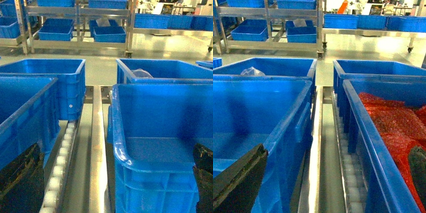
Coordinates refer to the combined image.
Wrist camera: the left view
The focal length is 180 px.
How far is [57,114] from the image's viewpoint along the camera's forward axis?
52.6 cm

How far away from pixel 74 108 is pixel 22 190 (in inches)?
20.50

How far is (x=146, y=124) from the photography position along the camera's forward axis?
0.498 meters

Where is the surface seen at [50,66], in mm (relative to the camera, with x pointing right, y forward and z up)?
(-293, 930, 211)

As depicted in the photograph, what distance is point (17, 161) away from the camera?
8.1 centimetres

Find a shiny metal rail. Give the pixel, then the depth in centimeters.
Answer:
(97, 151), 46.2 centimeters

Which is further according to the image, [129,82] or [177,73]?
[177,73]

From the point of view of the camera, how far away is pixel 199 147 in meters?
0.097

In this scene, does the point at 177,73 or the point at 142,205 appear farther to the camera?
the point at 177,73

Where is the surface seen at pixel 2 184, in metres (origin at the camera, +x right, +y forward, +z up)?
(-0.041, 0.068, -0.031)

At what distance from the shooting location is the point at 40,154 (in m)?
0.093

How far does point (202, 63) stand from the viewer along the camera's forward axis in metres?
0.911

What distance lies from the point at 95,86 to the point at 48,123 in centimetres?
51.7

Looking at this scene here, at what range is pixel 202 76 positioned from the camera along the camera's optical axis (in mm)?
744

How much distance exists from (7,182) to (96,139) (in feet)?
1.445

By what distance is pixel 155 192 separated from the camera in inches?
7.48

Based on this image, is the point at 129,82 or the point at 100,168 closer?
the point at 100,168

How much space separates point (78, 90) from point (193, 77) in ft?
1.758
